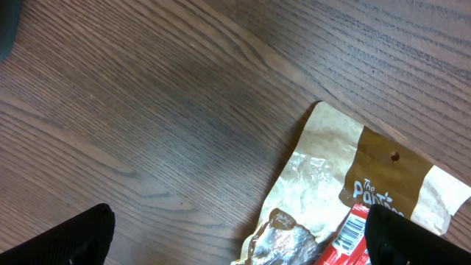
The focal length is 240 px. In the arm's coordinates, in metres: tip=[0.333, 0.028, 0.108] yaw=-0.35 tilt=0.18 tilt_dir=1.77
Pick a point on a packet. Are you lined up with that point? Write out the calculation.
Packet: at (349, 166)
Where the gripper would land: (248, 133)
Offset right in the picture ≈ 0.080 m
Offset up in the picture ≈ -0.019 m
Picture right, in the arm's axes = (cos(yaw), sin(yaw)) = (cos(-0.35), sin(-0.35)) = (0.939, -0.343)
Picture up, in the arm's axes = (-sin(yaw), cos(yaw)) = (0.343, 0.939)
Move = offset right × picture right + offset up × picture up = 0.080 × (0.939, -0.343) + (-0.019) × (0.343, 0.939) = (0.069, -0.045) m
Goal = tip + move = (0.333, 0.028) + (0.069, -0.045) = (0.402, -0.017) m
Distance to move = √(0.069² + (-0.045)²) = 0.082 m
Lined up (within 0.02 m)? 0.082 ≥ 0.02, so no
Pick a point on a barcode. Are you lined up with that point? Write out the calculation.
Barcode: at (344, 246)
Where the gripper would land: (248, 133)
Offset right in the picture ≈ 0.079 m
Offset up in the picture ≈ -0.079 m
Picture right, in the arm's axes = (cos(yaw), sin(yaw)) = (cos(-0.35), sin(-0.35)) = (0.939, -0.343)
Picture up, in the arm's axes = (-sin(yaw), cos(yaw)) = (0.343, 0.939)
Move = offset right × picture right + offset up × picture up = 0.079 × (0.939, -0.343) + (-0.079) × (0.343, 0.939) = (0.047, -0.101) m
Goal = tip + move = (0.333, 0.028) + (0.047, -0.101) = (0.380, -0.073) m
Distance to move = √(0.047² + (-0.101)²) = 0.111 m
Lined up (within 0.02 m)? 0.111 ≥ 0.02, so no
